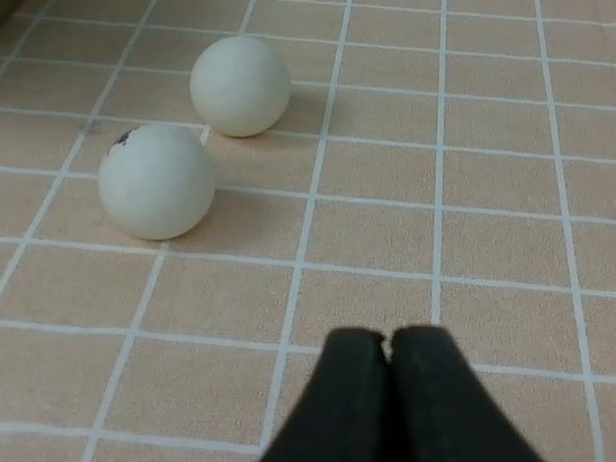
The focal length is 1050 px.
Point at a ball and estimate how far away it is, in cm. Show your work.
Location: (159, 173)
Edge pixels: (97, 182), (214, 182)
Size in the image = 214 - 97 = 117 px
True size ≈ 3.9 cm
Distance from the camera = focal length × true size / size in the image = 1050 × 3.9 / 117 = 35.0 cm
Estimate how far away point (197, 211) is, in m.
0.362
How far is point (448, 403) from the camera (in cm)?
9.5
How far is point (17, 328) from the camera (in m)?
0.335
